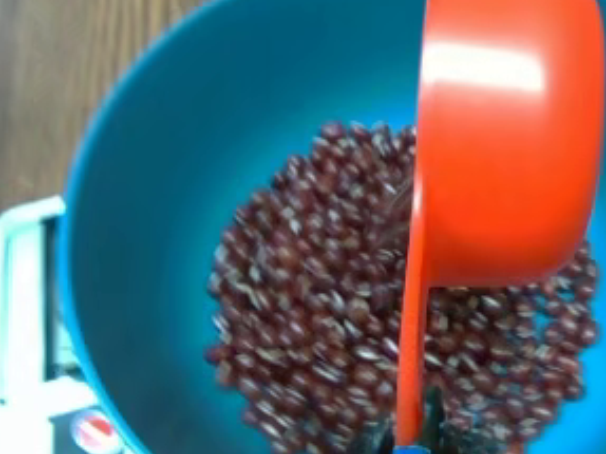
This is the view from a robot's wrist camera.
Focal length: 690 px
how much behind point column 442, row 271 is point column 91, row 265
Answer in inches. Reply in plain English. Something like 2.2 inches.
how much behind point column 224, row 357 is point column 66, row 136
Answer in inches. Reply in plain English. Something like 4.2 inches.
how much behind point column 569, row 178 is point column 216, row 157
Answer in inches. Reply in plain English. Something like 4.6 inches.
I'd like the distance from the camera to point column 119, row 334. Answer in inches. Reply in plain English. Looks like 6.6 inches.
